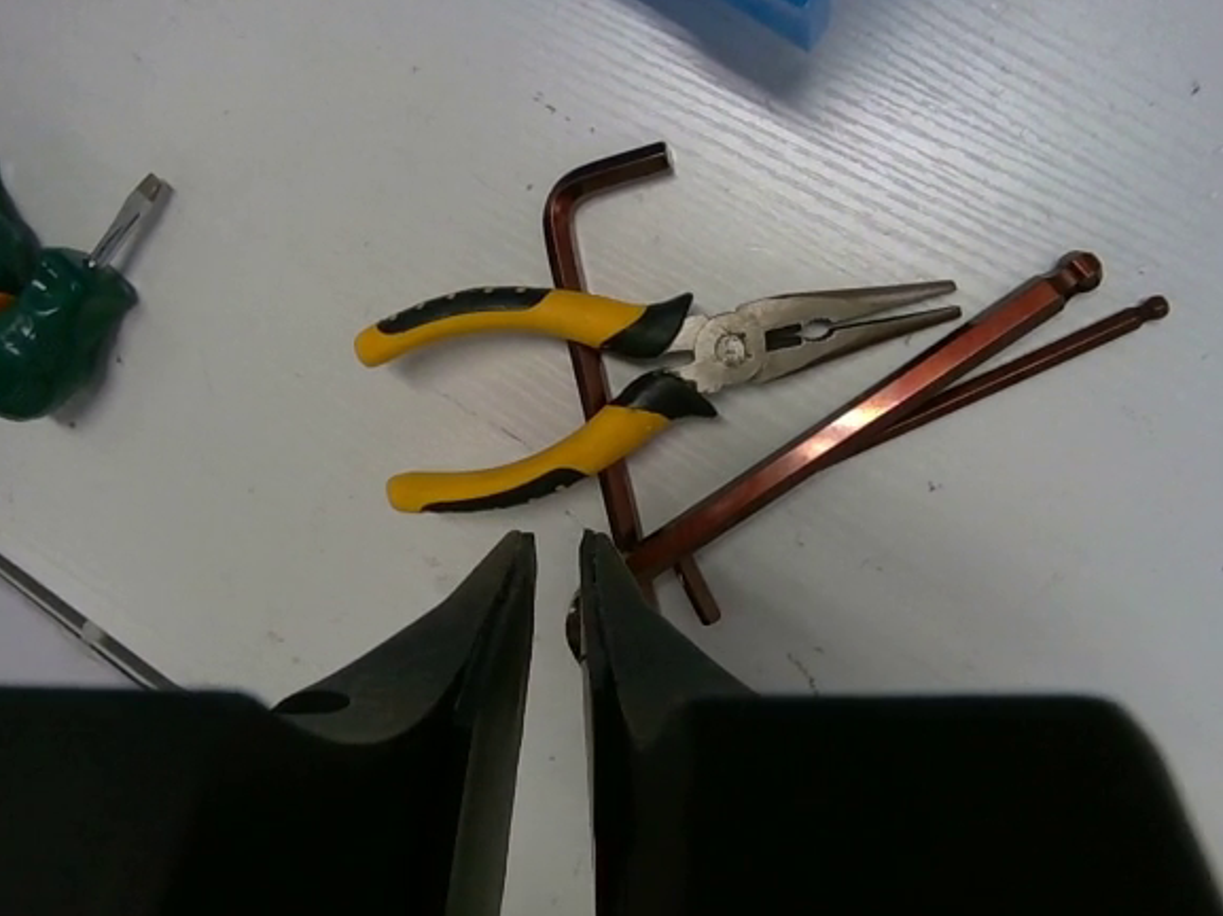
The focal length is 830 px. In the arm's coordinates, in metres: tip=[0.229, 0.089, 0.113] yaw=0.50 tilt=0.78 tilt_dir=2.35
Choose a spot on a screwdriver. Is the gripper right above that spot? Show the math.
Screwdriver: at (37, 350)
Where the gripper would land: (661, 467)
Error right in the image ≈ -0.203 m
Error up in the image ≈ 0.033 m
Image right, in the arm's axes = (cos(yaw), sin(yaw)) = (cos(0.50), sin(0.50)) = (0.878, 0.479)
Image up, in the arm's axes = (-sin(yaw), cos(yaw)) = (-0.479, 0.878)
Move = error right × image right + error up × image up = -0.203 × (0.878, 0.479) + 0.033 × (-0.479, 0.878) = (-0.194, -0.068) m
New position = tip + move = (0.229, 0.089) + (-0.194, -0.068) = (0.035, 0.021) m
Distance to move = √((-0.194)² + (-0.068)²) = 0.206 m
Lined up (within 0.02 m)? 0.206 ≥ 0.02, so no
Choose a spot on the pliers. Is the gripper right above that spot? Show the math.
Pliers: at (776, 336)
Where the gripper would land: (661, 467)
Error right in the image ≈ 0.033 m
Error up in the image ≈ 0.039 m
Image right, in the arm's axes = (cos(yaw), sin(yaw)) = (cos(0.50), sin(0.50)) = (0.878, 0.479)
Image up, in the arm's axes = (-sin(yaw), cos(yaw)) = (-0.479, 0.878)
Move = error right × image right + error up × image up = 0.033 × (0.878, 0.479) + 0.039 × (-0.479, 0.878) = (0.010, 0.050) m
New position = tip + move = (0.229, 0.089) + (0.010, 0.050) = (0.239, 0.139) m
Distance to move = √(0.010² + 0.050²) = 0.051 m
Lined up (within 0.02 m)? 0.051 ≥ 0.02, so no
